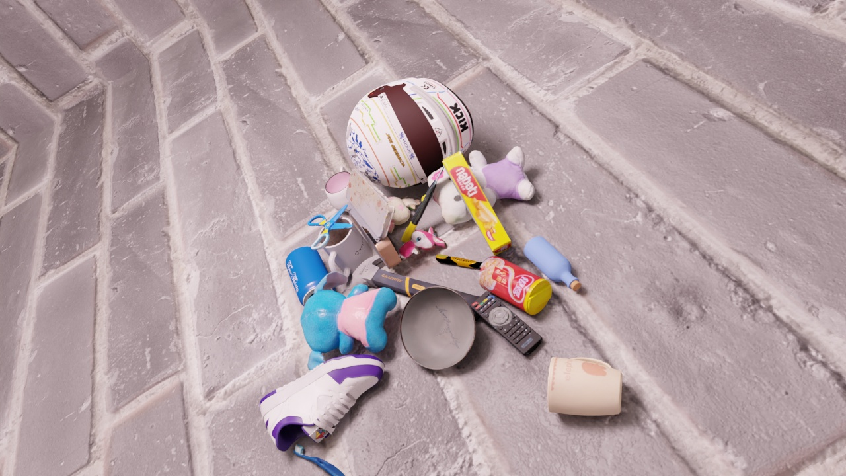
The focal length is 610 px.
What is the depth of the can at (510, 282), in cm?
109.4
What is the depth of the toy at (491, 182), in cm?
126.7
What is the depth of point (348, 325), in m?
1.12
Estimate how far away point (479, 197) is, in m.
1.15
